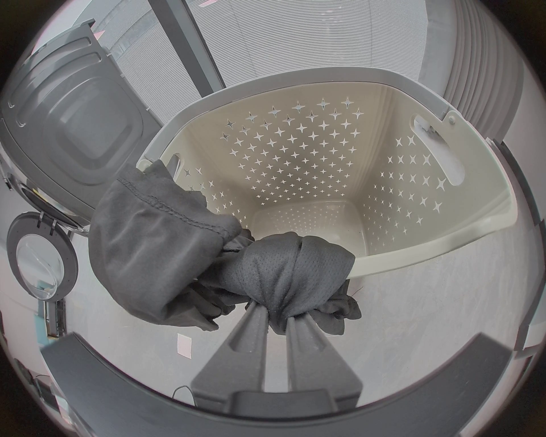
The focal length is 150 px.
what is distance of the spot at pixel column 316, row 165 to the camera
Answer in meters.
I'd estimate 0.304m.
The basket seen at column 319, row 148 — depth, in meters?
I'd estimate 0.263m.
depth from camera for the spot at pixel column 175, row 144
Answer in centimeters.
I'd say 19.6cm.
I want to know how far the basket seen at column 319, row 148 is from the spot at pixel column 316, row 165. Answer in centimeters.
Approximately 4.6cm.
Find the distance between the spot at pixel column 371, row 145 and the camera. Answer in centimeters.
23.2cm.
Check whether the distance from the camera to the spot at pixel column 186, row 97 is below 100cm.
yes
